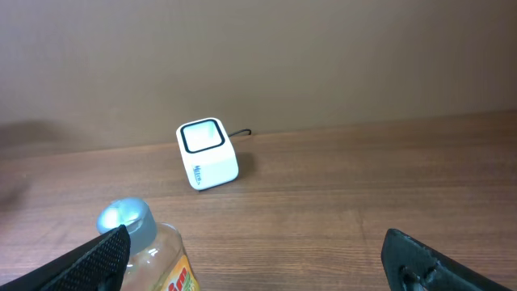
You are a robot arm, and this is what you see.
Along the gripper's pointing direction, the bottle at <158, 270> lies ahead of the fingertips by 4.8cm.
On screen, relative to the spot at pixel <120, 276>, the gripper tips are higher.
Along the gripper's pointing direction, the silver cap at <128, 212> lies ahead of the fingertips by 5.6cm.
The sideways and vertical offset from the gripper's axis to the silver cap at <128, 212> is 7.9cm left and 3.3cm down.
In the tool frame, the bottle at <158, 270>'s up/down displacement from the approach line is 7.3cm down.
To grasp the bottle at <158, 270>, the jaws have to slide left.
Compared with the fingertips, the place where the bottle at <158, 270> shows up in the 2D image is lower.
